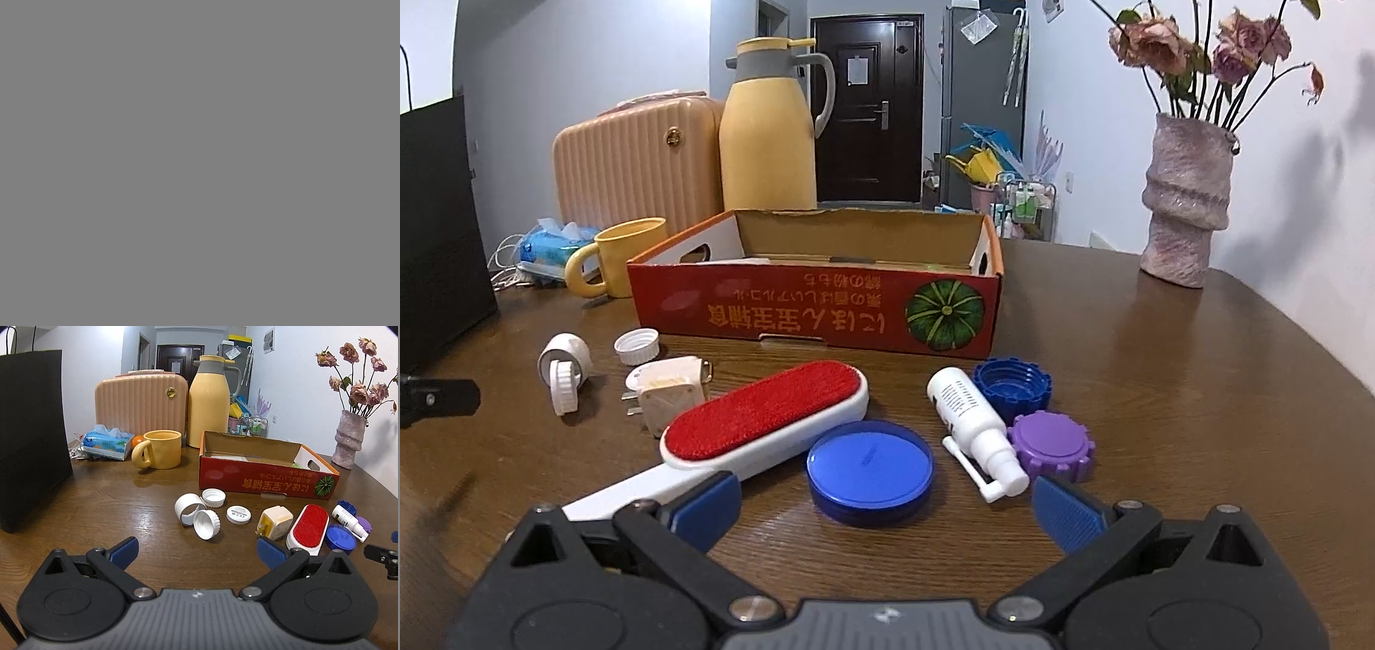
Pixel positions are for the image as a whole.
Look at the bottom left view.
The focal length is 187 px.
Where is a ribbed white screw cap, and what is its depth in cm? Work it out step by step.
Pixel: (207, 524)
Edges: (202, 510), (211, 538)
Apparent span = √((211 − 202)² + (538 − 510)²) = 29 px
Real span ≈ 4.1 cm
Depth = focal length × real span / apparent span = 187 × 4.1 / 29 = 26.4 cm
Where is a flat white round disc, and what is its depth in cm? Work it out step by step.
Pixel: (238, 515)
Edges: (226, 515), (251, 515)
Apparent span = 251 − 226 = 25 px
Real span ≈ 4.1 cm
Depth = focal length × real span / apparent span = 187 × 4.1 / 25 = 30.7 cm
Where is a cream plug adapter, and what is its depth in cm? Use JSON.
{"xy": [274, 524], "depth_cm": 23.8}
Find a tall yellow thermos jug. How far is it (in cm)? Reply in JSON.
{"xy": [208, 403], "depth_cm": 51.8}
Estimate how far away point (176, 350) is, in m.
3.563
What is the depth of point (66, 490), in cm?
33.5
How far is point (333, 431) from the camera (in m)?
0.915
